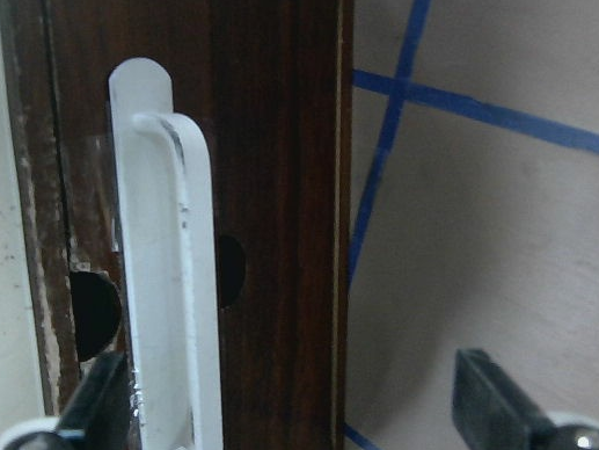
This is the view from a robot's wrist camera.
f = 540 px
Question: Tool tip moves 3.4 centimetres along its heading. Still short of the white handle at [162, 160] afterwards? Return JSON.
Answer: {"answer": true}

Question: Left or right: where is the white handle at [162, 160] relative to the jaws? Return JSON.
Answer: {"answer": "left"}

